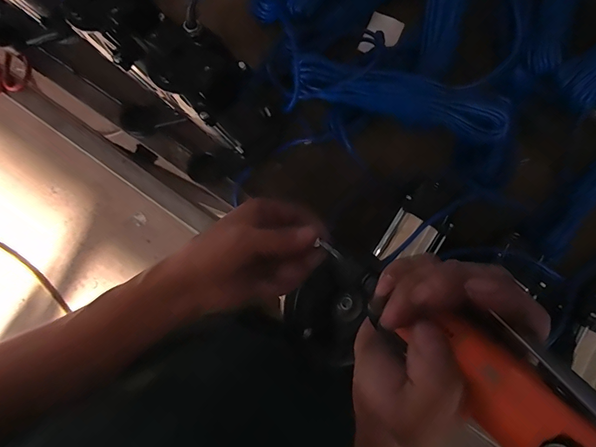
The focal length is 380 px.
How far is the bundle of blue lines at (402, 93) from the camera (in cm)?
60.4
